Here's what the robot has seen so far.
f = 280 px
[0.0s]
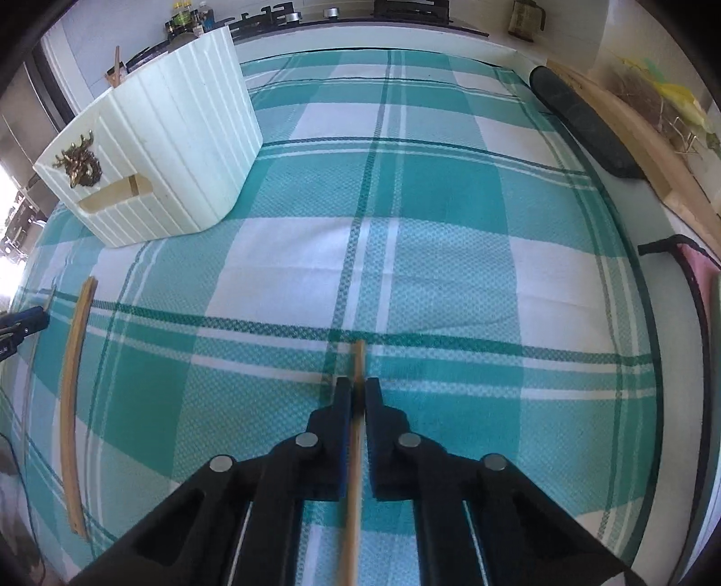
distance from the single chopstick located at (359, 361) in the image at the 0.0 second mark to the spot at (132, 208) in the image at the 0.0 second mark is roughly 18 cm
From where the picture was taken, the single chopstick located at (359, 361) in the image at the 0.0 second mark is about 13 cm away.
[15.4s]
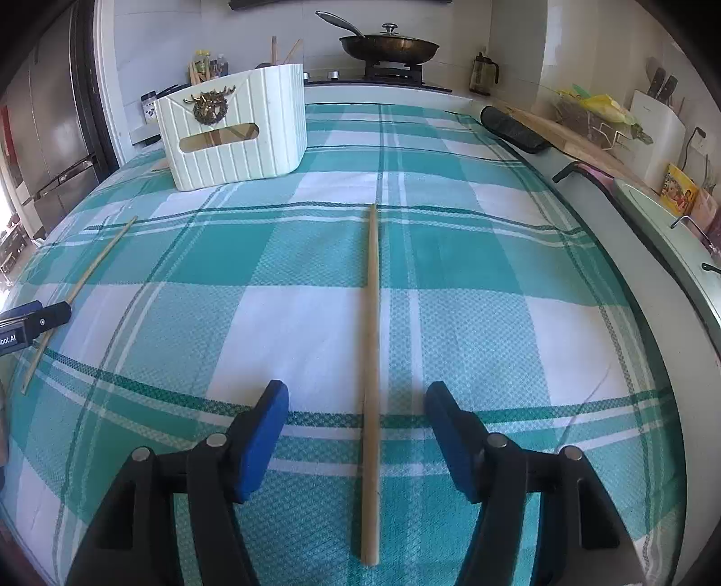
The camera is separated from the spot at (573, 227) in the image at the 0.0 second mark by 15 cm.
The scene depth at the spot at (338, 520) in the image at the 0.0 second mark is 10 cm.
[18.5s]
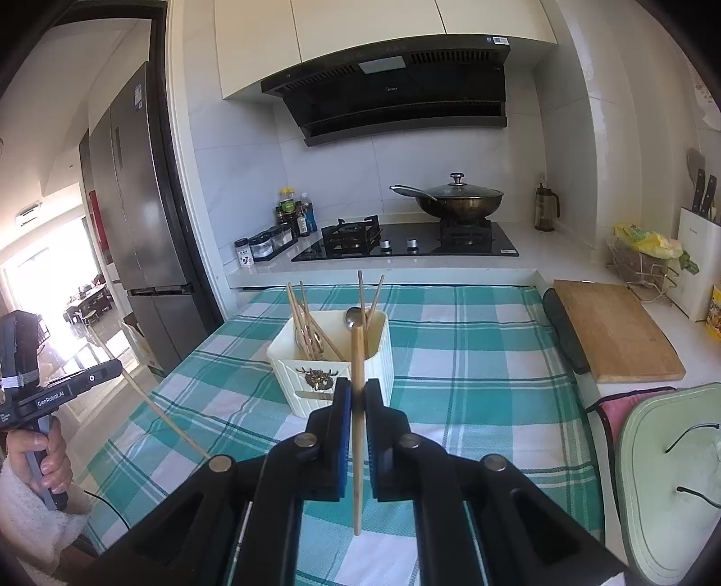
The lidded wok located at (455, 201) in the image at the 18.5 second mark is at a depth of 75 cm.
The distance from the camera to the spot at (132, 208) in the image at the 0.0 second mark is 14 cm.
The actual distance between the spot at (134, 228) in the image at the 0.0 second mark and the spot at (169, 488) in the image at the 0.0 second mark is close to 18 cm.
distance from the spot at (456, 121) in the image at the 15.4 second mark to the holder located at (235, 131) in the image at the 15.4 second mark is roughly 49 cm
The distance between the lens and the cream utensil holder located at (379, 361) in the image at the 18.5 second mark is 34 cm.
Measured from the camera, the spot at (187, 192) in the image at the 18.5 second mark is 75 cm away.
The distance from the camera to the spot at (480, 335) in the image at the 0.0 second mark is 13 cm.
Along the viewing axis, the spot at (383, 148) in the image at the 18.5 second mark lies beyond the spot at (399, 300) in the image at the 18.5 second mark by 39 cm.
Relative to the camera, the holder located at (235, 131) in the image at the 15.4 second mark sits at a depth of 22 cm.
